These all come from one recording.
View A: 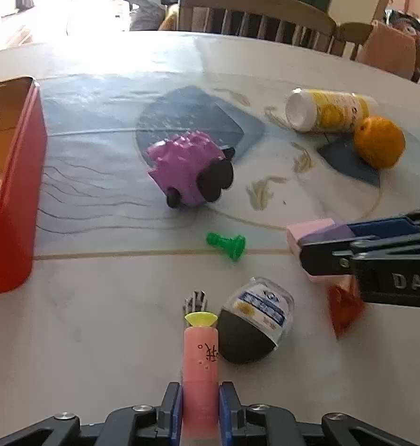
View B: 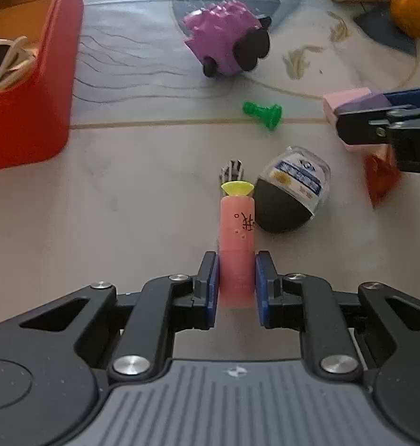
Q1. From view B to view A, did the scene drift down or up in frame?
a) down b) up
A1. a

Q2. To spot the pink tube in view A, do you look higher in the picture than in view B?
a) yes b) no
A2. b

